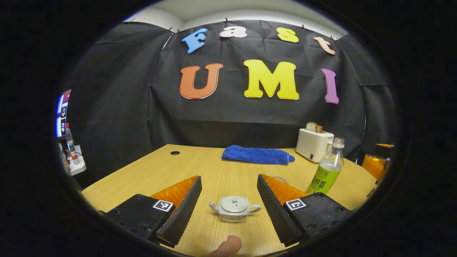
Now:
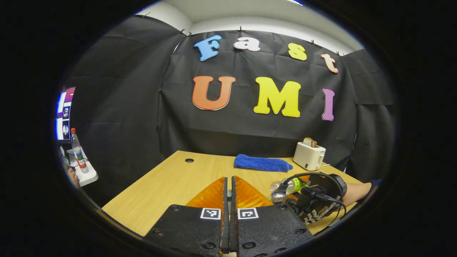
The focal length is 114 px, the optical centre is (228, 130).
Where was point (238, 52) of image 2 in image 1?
[225, 40]
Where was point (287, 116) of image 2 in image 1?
[284, 98]
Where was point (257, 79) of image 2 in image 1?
[245, 62]
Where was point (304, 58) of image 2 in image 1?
[296, 40]
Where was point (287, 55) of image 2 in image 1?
[276, 38]
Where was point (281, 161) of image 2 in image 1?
[280, 152]
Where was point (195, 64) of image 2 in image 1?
[182, 57]
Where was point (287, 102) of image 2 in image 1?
[282, 84]
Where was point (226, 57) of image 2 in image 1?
[213, 46]
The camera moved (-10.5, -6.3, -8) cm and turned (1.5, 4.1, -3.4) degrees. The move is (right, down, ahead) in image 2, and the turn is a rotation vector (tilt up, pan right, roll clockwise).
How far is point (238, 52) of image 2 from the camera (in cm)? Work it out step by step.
Match in image 1: (225, 40)
Lens distortion: too large to triangulate
Depth by eye ≈ 72.0 cm
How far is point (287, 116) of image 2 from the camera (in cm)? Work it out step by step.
Match in image 1: (284, 98)
Lens distortion: too large to triangulate
Depth by eye ≈ 68.9 cm
